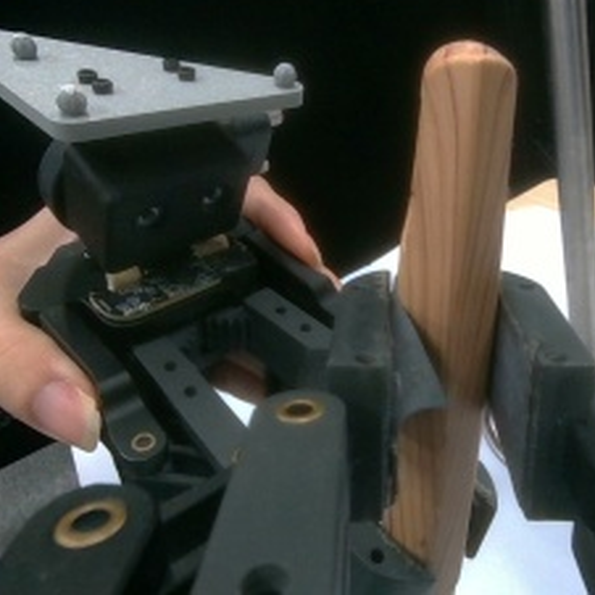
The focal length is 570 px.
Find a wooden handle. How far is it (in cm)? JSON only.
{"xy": [467, 119], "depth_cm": 8.0}
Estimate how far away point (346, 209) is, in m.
0.811
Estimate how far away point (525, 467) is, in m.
0.077
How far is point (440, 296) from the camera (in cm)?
8.7
